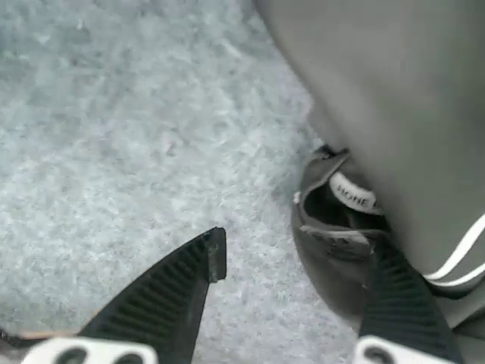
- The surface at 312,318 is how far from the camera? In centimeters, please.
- 18.7 cm
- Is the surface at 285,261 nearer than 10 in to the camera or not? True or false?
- True
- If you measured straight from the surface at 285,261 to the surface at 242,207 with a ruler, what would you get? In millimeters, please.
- 37 mm
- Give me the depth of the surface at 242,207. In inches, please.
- 6.2 in
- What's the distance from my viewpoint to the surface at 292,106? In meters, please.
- 0.137 m
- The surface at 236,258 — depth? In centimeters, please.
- 17.0 cm
